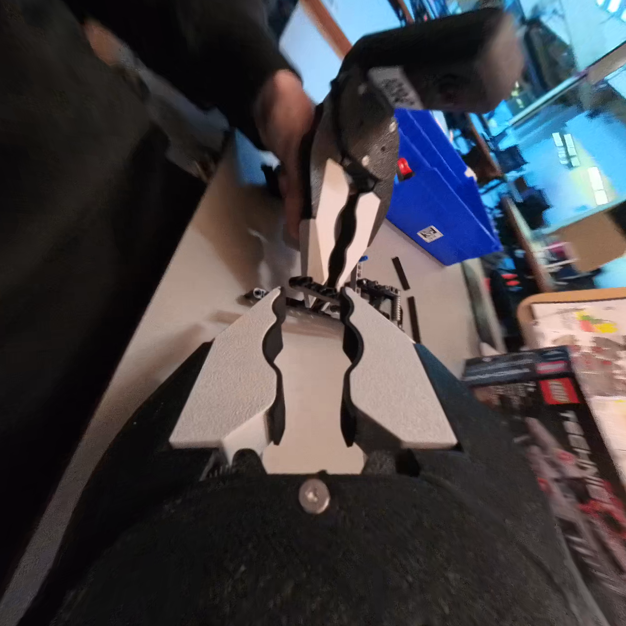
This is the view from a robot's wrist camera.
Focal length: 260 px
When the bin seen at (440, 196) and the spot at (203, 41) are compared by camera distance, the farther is the bin seen at (440, 196).
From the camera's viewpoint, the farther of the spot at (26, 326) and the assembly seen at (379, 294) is the assembly seen at (379, 294).
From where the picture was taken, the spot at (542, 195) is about 3697 mm away.
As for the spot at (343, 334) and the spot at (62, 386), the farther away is the spot at (343, 334).
